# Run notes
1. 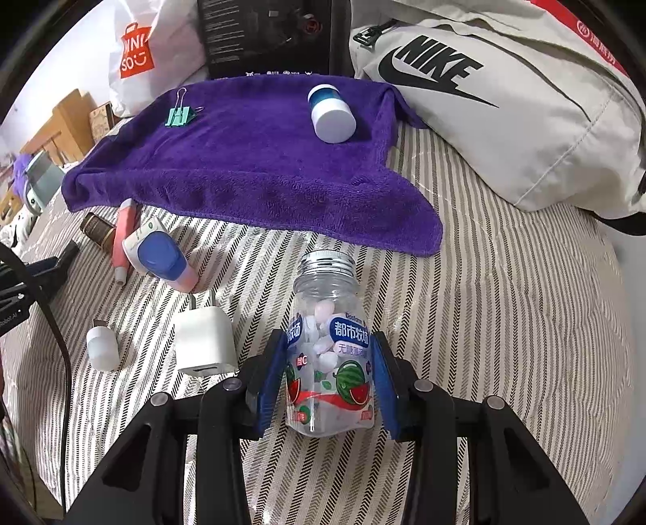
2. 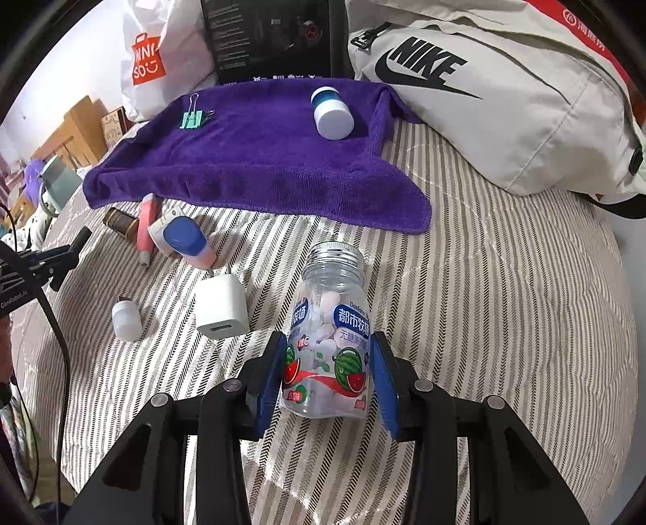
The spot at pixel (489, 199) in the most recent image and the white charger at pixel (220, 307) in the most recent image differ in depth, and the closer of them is the white charger at pixel (220, 307) in the most recent image.
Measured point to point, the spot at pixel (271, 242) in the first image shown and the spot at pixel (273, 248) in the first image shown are 0.2 inches apart.
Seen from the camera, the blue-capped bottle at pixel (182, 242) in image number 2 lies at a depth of 5.3 inches.
